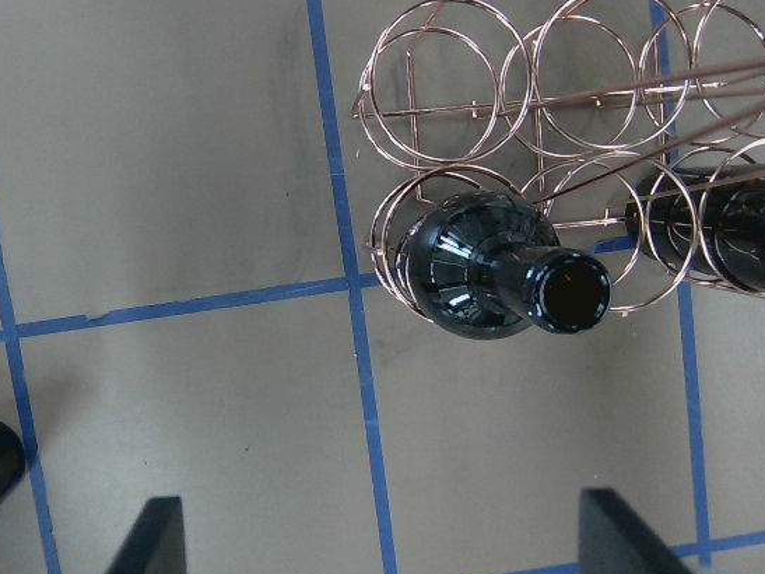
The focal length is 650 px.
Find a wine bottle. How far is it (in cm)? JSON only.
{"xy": [483, 263], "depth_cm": 27.0}
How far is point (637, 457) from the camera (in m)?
0.477
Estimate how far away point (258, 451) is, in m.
0.468
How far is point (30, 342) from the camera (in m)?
0.456
